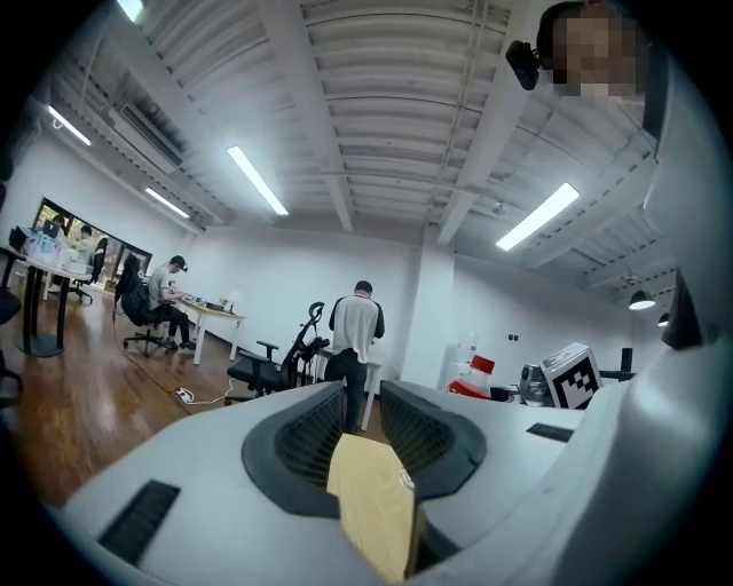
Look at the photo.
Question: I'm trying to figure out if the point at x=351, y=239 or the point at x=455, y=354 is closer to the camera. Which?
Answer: point at x=455, y=354

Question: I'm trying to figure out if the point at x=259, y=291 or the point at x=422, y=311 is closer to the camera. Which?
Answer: point at x=422, y=311

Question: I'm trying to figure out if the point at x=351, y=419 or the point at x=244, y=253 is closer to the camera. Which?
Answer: point at x=351, y=419

